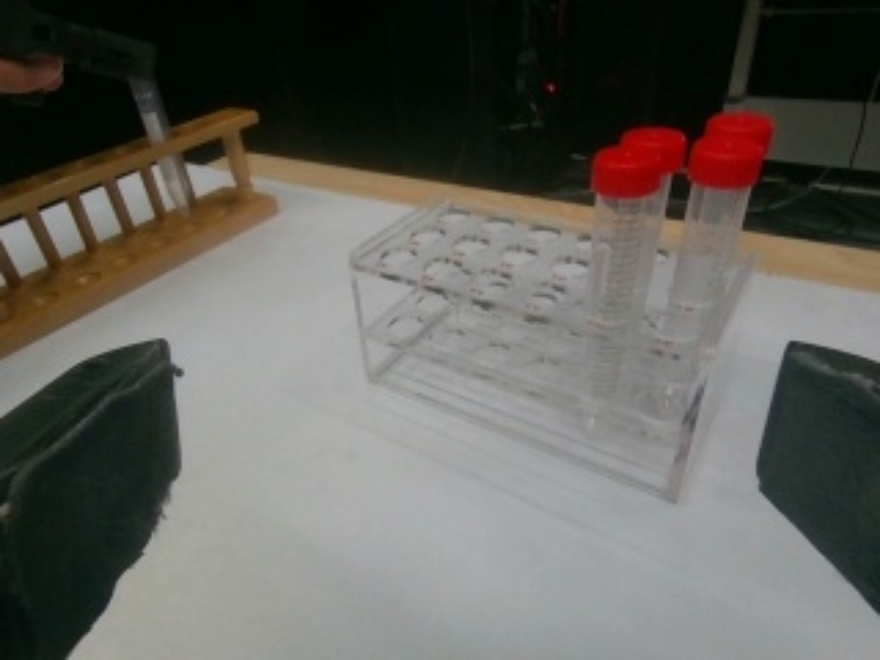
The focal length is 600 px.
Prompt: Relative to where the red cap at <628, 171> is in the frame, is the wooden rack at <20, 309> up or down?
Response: Down

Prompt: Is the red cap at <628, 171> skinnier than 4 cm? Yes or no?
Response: Yes

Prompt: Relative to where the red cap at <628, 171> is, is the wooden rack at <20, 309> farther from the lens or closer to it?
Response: Farther

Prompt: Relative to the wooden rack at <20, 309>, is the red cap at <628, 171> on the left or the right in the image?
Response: Right

